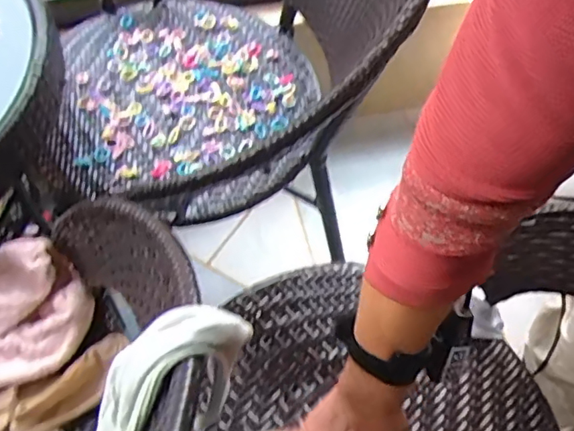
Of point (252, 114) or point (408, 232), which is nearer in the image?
point (408, 232)

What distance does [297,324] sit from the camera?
633 millimetres

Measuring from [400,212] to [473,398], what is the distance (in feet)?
1.201

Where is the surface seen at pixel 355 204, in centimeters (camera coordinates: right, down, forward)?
(15.9, -2.5, 123.6)

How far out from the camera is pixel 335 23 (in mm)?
785

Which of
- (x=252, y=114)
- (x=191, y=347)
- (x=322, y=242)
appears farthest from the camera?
(x=322, y=242)

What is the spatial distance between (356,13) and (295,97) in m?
0.162

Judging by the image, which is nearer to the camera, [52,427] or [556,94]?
[556,94]

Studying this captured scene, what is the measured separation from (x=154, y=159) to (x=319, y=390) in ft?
1.305

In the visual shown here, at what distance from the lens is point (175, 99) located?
0.827 m

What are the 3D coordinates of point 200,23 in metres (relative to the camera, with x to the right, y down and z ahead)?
(-0.151, -0.335, 0.931)

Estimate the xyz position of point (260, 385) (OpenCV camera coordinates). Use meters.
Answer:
(-0.030, 0.192, 0.600)

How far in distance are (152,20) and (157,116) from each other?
0.223 meters

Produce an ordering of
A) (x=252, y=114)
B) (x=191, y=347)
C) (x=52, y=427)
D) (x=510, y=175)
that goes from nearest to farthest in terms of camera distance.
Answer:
(x=510, y=175)
(x=191, y=347)
(x=52, y=427)
(x=252, y=114)

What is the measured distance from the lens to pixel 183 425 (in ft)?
0.965

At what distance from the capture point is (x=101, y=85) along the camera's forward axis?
2.779 feet

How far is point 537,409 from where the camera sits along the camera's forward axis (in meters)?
0.598

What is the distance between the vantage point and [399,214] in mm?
339

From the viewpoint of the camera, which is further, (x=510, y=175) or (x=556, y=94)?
(x=510, y=175)

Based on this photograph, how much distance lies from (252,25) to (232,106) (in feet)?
0.675

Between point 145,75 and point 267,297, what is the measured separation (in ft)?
1.435

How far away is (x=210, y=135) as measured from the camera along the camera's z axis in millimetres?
797

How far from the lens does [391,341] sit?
15.96 inches
